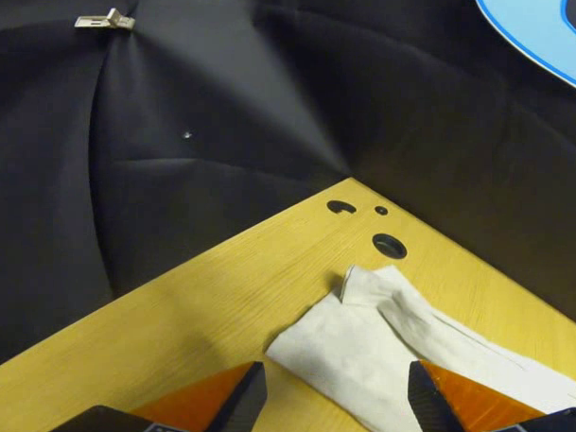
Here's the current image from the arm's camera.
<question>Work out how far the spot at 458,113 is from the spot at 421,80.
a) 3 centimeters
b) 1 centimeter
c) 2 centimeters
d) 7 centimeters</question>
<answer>d)</answer>
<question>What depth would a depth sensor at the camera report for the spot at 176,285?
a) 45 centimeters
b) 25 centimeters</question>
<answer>b)</answer>
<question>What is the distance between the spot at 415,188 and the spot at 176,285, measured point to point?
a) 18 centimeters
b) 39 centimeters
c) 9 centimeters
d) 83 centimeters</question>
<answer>b)</answer>
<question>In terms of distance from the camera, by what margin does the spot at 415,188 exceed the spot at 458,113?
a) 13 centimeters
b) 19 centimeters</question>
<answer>a)</answer>
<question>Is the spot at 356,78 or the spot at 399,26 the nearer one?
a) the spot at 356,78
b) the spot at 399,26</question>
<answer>b)</answer>
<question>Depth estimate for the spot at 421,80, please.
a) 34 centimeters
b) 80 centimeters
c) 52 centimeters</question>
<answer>a)</answer>
